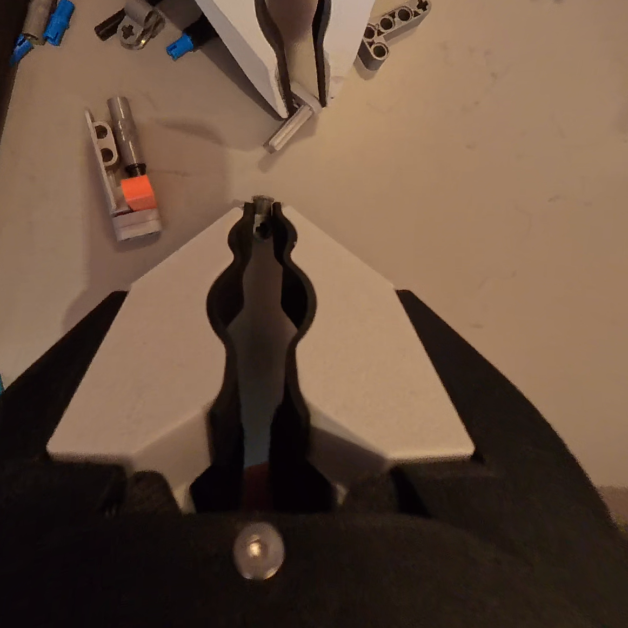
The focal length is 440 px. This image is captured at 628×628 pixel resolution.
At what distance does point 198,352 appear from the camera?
79 mm

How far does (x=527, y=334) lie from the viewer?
0.178 m

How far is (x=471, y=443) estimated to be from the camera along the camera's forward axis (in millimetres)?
72

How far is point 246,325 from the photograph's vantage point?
6.02 inches

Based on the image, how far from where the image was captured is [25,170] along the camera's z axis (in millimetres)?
131

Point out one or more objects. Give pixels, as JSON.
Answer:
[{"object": "small connector", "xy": [260, 212]}]

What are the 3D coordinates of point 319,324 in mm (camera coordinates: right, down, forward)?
(0, 1, 88)

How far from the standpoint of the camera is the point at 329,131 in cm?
15.6

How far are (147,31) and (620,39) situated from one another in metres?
0.191

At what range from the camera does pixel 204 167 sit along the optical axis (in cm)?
14.6

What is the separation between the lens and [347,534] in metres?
0.056

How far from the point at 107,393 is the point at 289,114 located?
0.112 metres

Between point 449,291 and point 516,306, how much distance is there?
1.07 inches

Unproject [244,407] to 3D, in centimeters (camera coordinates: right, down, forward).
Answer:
(-2.5, 3.1, 15.4)
